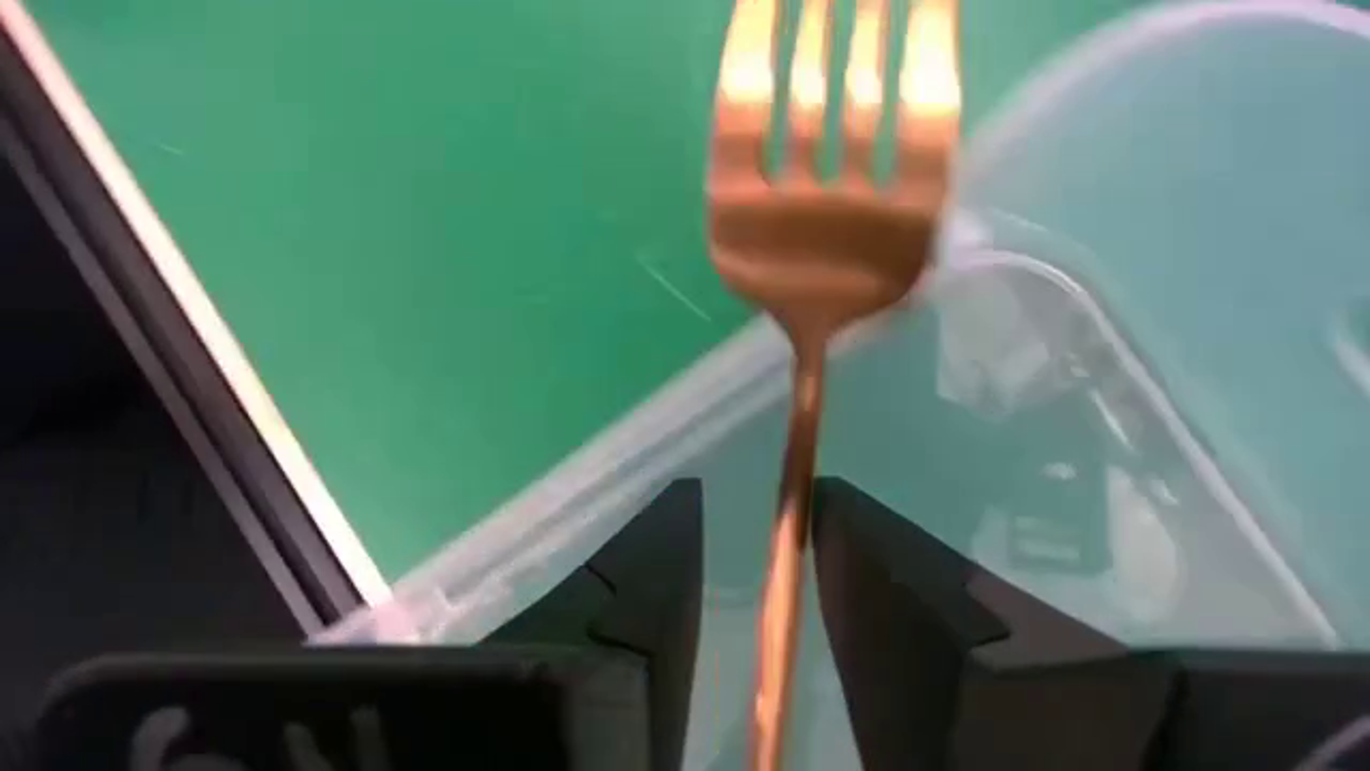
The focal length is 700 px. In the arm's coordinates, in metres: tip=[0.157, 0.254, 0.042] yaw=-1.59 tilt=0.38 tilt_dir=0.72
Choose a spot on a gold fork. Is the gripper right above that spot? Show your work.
Gold fork: at (814, 238)
Where the gripper would land: (797, 456)
Offset right in the image: about 0.008 m
Offset up in the image: about 0.041 m
Image right, in the arm's axes = (cos(yaw), sin(yaw)) = (cos(-1.59), sin(-1.59)) = (-0.019, -1.000)
Image up, in the arm's axes = (-sin(yaw), cos(yaw)) = (1.000, -0.019)
Move = offset right * image right + offset up * image up = 0.008 * (-0.019, -1.000) + 0.041 * (1.000, -0.019) = (0.041, -0.009) m
Target = tip + move = (0.157, 0.254) + (0.041, -0.009) = (0.198, 0.245) m
Length of the move = sqrt(0.041^2 + (-0.009)^2) = 0.042 m
Lined up (within 0.02 m)? 0.042 >= 0.02, so no
